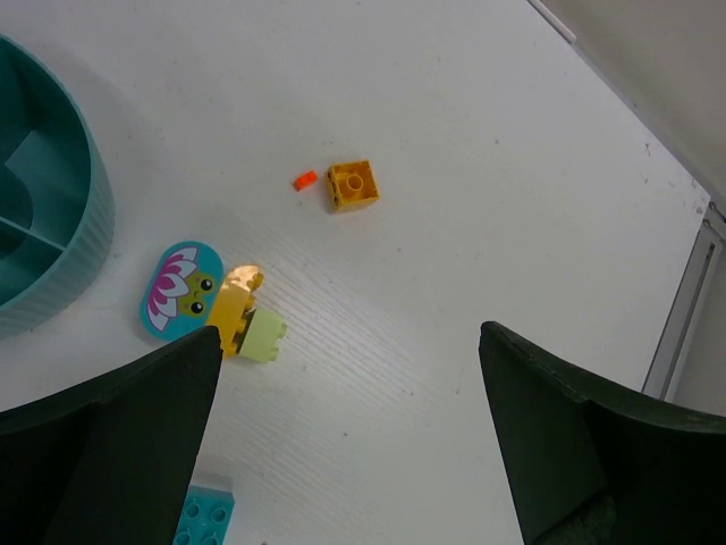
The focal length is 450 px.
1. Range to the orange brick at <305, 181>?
334 millimeters.
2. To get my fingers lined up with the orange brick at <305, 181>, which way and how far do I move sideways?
Left: 38 millimeters.
